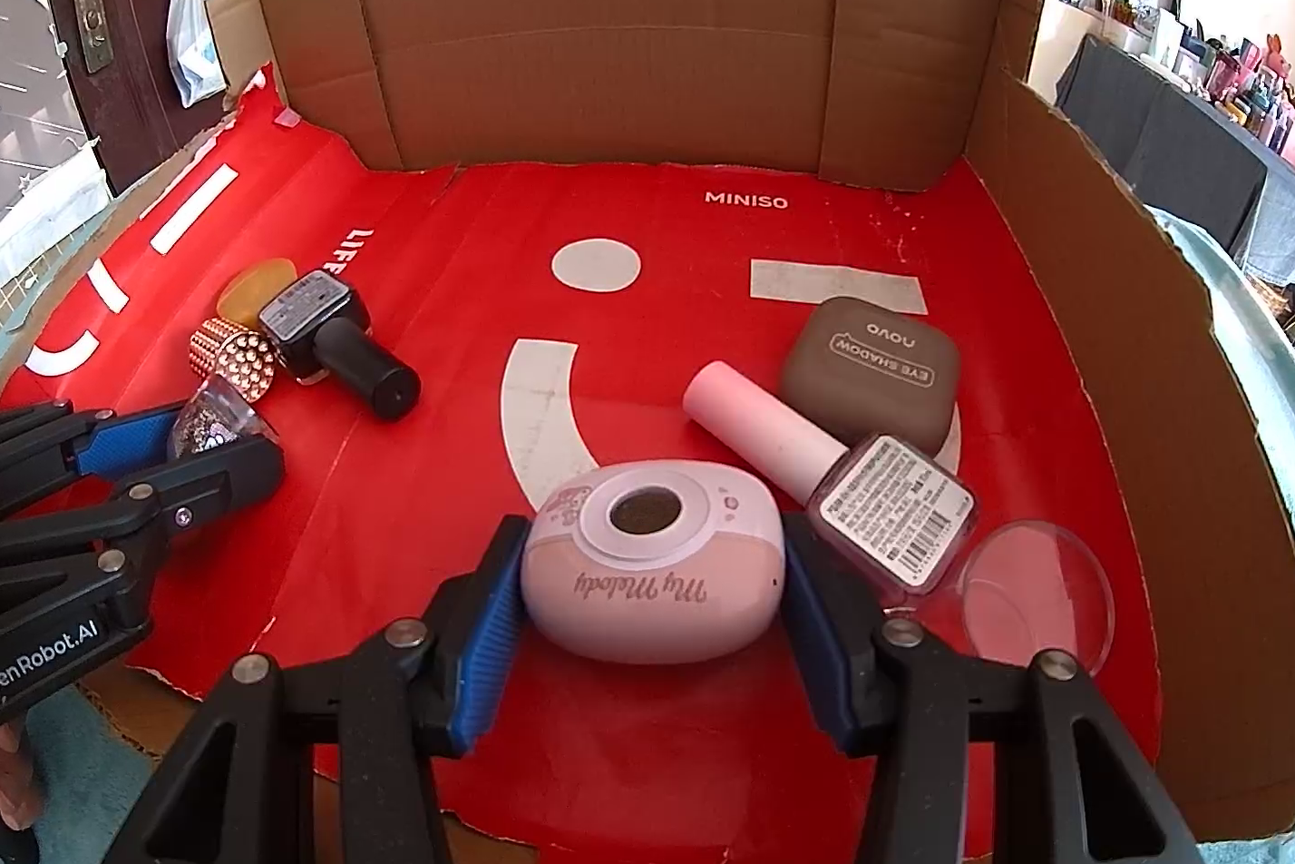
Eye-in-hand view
Would the pink case at (650,564) go between two walls 1 inch apart? Write 1 for yes and 0 for no.
Answer: 0
Checking: how far is the pink bottle from my camera right now?
Answer: Approximately 4.6 inches.
Between the brown case at (872,369) and the pink case at (650,564), which is at greater depth?
Answer: the brown case
